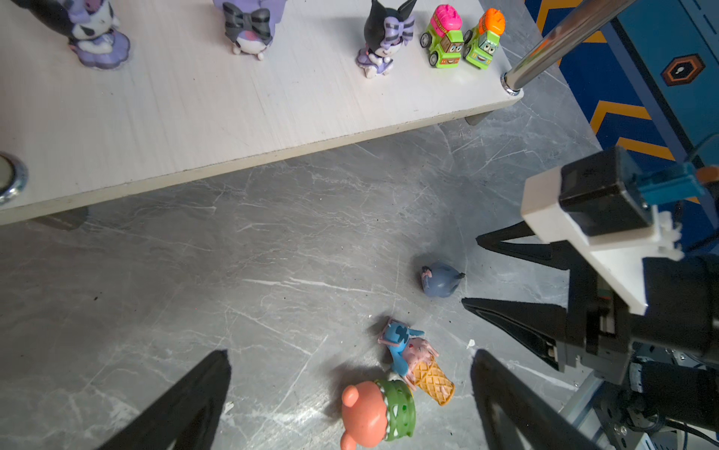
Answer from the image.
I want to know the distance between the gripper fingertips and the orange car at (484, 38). 33.2 cm
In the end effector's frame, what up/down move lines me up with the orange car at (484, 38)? 13.0 cm up
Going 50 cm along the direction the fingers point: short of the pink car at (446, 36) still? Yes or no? no
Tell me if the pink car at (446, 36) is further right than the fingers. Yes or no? yes
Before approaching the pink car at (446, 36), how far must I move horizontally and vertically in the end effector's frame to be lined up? 10.1 cm right, 12.9 cm up
